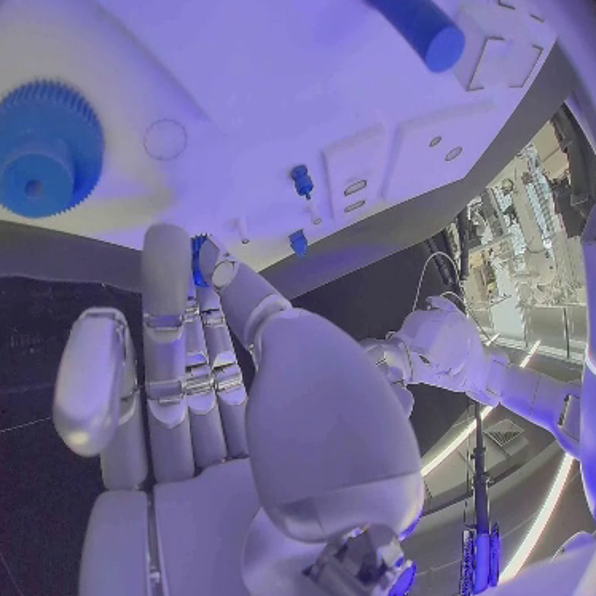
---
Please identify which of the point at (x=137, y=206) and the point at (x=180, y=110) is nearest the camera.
Should be the point at (x=180, y=110).
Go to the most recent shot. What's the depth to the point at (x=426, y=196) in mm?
It's 301 millimetres away.
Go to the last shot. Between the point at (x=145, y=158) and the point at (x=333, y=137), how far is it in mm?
Roughly 123 millimetres in a straight line.
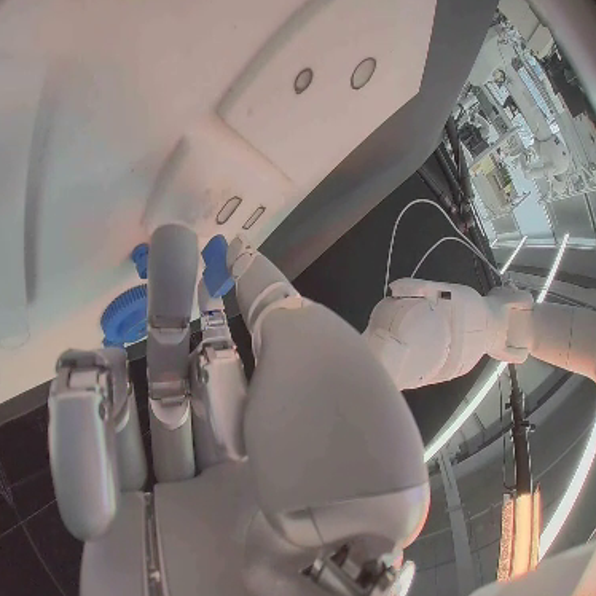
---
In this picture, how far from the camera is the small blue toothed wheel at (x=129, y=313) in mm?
That's 137 millimetres.
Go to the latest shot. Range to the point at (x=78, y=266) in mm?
Roughly 80 millimetres from the viewpoint.
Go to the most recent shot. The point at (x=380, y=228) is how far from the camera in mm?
It's about 636 millimetres away.
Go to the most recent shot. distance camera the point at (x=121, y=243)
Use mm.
That's 99 millimetres.
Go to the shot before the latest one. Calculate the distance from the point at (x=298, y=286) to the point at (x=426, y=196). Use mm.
approx 379 millimetres
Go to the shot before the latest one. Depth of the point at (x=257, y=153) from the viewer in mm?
Its depth is about 130 millimetres.
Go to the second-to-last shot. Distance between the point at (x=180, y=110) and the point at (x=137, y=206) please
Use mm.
Straight line: 67 millimetres.
